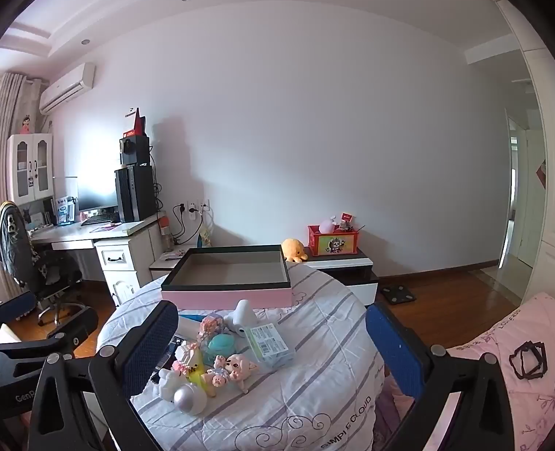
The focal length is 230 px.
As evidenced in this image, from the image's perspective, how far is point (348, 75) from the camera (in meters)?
1.44

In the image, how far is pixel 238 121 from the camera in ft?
4.89

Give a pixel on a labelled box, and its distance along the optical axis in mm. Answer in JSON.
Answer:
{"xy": [273, 344], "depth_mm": 304}

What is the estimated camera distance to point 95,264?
5.593ft

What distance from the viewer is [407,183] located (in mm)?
1649

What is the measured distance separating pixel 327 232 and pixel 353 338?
47.76 inches

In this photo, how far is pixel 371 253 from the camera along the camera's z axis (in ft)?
5.80

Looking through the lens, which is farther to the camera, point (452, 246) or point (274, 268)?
point (452, 246)

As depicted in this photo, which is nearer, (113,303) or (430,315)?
(430,315)

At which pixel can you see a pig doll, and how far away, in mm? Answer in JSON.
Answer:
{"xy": [234, 371], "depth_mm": 246}

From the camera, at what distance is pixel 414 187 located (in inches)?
65.32

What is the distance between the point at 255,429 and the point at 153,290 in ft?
1.44

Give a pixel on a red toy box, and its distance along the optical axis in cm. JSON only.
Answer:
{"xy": [333, 242], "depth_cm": 150.2}

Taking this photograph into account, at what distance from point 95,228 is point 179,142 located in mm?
888

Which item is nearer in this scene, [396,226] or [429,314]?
[429,314]

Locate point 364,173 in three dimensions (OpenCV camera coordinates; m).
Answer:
(0.672, -0.404, 1.619)

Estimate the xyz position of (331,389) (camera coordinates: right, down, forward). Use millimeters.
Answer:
(76, 220, 240)

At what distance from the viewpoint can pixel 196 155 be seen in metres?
1.52

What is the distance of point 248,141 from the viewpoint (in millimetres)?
1528

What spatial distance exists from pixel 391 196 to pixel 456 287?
1.16 m
